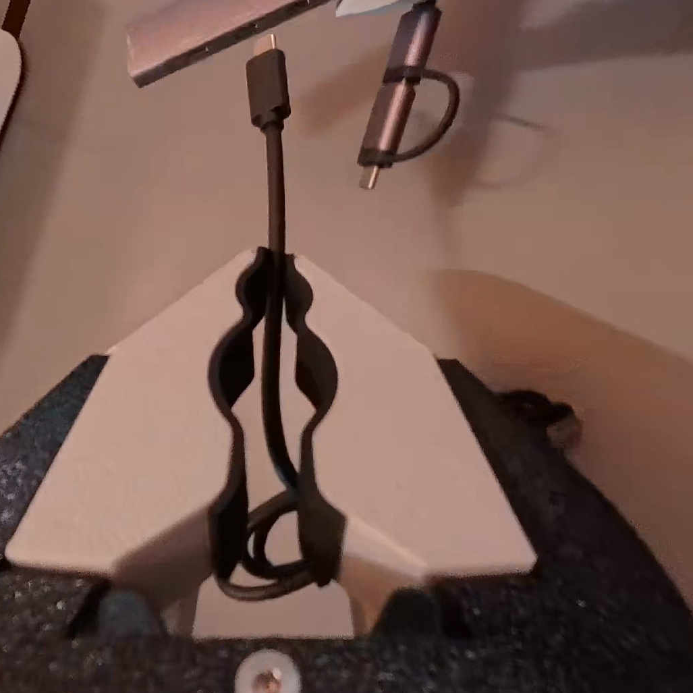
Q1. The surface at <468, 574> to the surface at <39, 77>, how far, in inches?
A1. distance from the surface at <468, 574> to the surface at <39, 77> is roughly 14.5 inches

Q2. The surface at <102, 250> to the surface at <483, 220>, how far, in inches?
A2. distance from the surface at <102, 250> to the surface at <483, 220> is roughly 7.8 inches

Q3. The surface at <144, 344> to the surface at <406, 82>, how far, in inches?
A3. distance from the surface at <144, 344> to the surface at <406, 82> is roughly 4.9 inches

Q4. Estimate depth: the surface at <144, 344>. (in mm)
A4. The distance from the camera to the surface at <144, 344> is 95 millimeters.

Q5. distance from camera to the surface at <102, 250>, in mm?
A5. In camera coordinates, the surface at <102, 250> has a depth of 284 millimeters.

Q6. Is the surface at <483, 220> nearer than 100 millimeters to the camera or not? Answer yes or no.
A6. no

